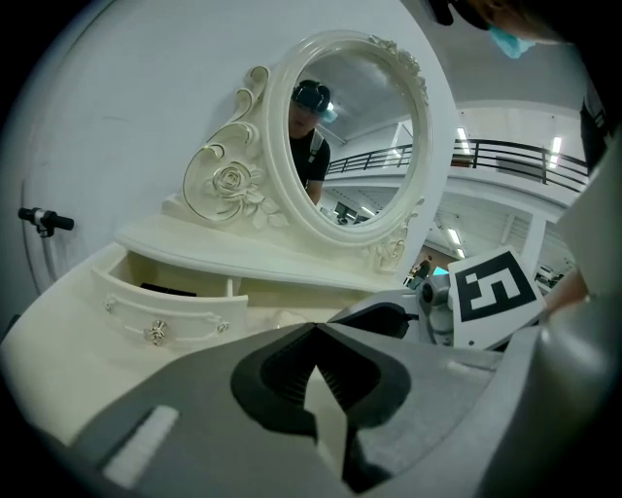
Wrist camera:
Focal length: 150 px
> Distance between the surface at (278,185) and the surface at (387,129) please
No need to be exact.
Estimated: 539 centimetres.
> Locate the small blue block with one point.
I can't answer that: there isn't a small blue block in the photo.
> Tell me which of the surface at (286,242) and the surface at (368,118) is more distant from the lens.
The surface at (368,118) is farther.
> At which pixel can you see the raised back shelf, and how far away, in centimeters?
(243,254), 21 centimetres
